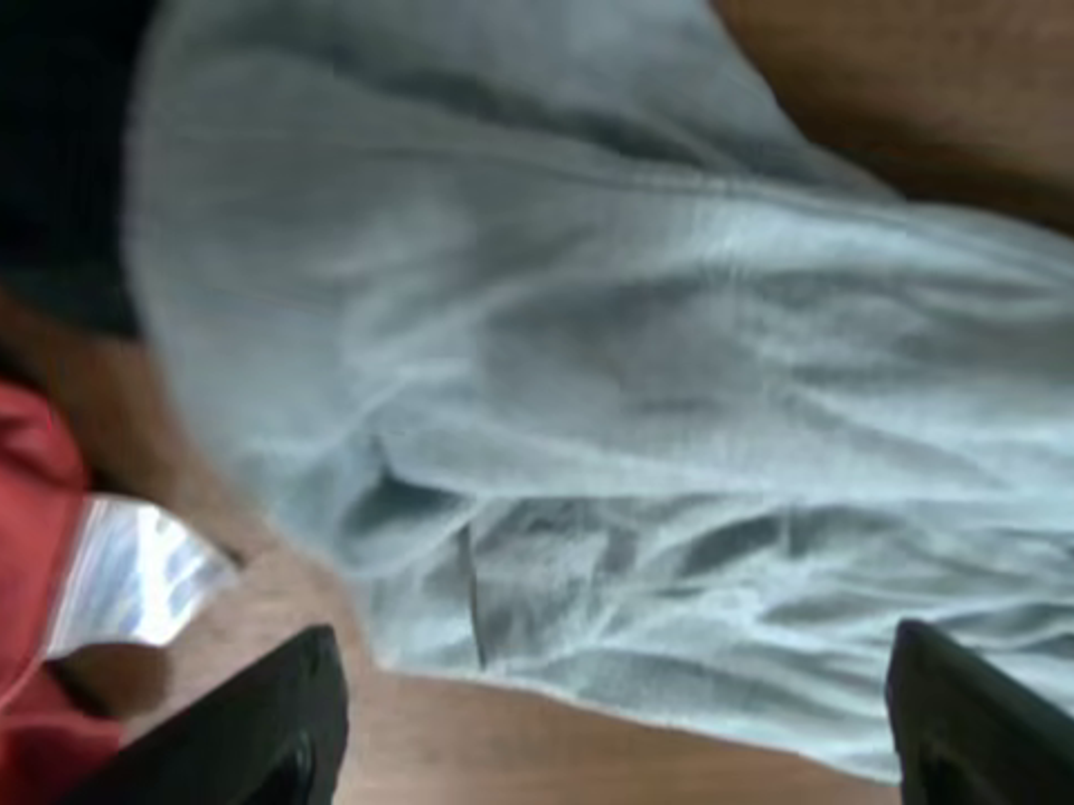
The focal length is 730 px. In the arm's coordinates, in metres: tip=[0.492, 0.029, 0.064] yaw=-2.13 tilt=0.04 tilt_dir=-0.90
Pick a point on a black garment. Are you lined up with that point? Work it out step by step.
Black garment: at (21, 65)
Spot straight below the gripper: (613, 450)
Offset right in the picture ~ -0.088 m
Offset up in the picture ~ 0.070 m
Picture right, in the arm's axes = (cos(yaw), sin(yaw)) = (cos(-2.13), sin(-2.13)) = (-0.531, -0.848)
Picture up, in the arm's axes = (-sin(yaw), cos(yaw)) = (0.848, -0.531)
Move = offset right * picture right + offset up * picture up = -0.088 * (-0.531, -0.848) + 0.070 * (0.848, -0.531) = (0.106, 0.037) m
New position = tip + move = (0.492, 0.029) + (0.106, 0.037) = (0.598, 0.066) m
Length of the move = sqrt(0.106**2 + 0.037**2) = 0.112 m
Lined up (within 0.02 m)? 0.112 >= 0.02, so no
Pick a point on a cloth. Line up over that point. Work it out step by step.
Cloth: at (1, 696)
Spot straight below the gripper: (613, 450)
Offset right in the picture ~ -0.122 m
Offset up in the picture ~ -0.044 m
Picture right, in the arm's axes = (cos(yaw), sin(yaw)) = (cos(-2.13), sin(-2.13)) = (-0.531, -0.848)
Picture up, in the arm's axes = (-sin(yaw), cos(yaw)) = (0.848, -0.531)
Move = offset right * picture right + offset up * picture up = -0.122 * (-0.531, -0.848) + (-0.044) * (0.848, -0.531) = (0.027, 0.127) m
New position = tip + move = (0.492, 0.029) + (0.027, 0.127) = (0.519, 0.156) m
Length of the move = sqrt(0.027**2 + 0.127**2) = 0.130 m
Lined up before moving (within 0.02 m)? 0.130 >= 0.02, so no
